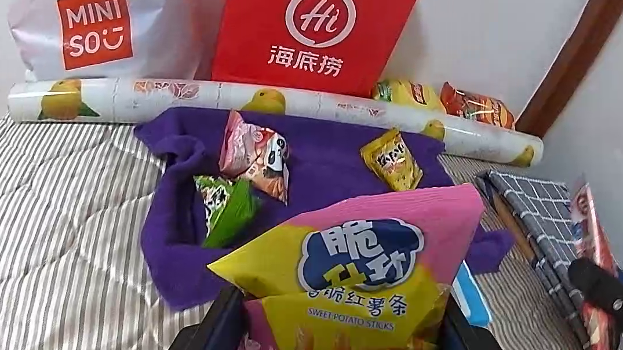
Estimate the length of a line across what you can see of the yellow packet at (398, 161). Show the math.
Real size ~ 4.9 cm
Edge pixels: (376, 174), (411, 154)
Size in pixels = sqrt((411 - 376)**2 + (174 - 154)**2) = 40 px
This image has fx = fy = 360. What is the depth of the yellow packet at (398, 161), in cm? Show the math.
Depth = focal length * real size / size in pixels = 360 * 4.9 / 40 = 44.1 cm
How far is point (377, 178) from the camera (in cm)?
43.6
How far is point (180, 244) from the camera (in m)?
0.246
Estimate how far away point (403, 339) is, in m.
0.100
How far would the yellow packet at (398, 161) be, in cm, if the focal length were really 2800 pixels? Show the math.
Depth = focal length * real size / size in pixels = 2800 * 4.9 / 40 = 343.0 cm
